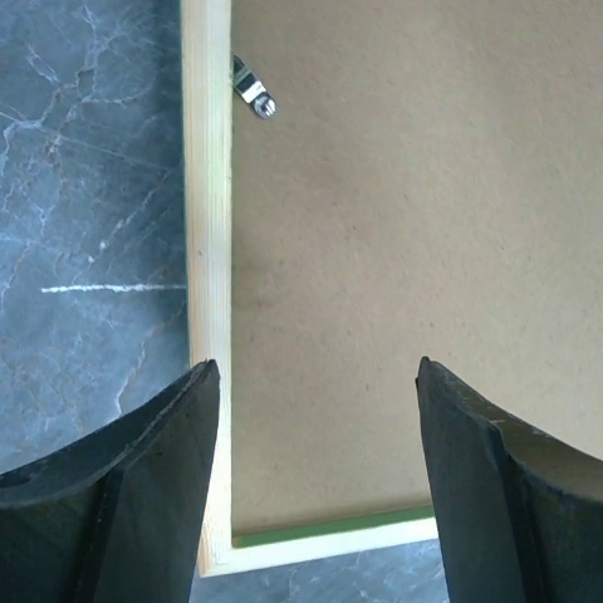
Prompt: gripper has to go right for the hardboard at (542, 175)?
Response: Yep.

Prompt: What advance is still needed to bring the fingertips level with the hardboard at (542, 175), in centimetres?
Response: 9.8 centimetres.

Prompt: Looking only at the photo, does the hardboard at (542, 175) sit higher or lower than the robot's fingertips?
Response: Higher.

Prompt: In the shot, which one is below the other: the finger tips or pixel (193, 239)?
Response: The finger tips.

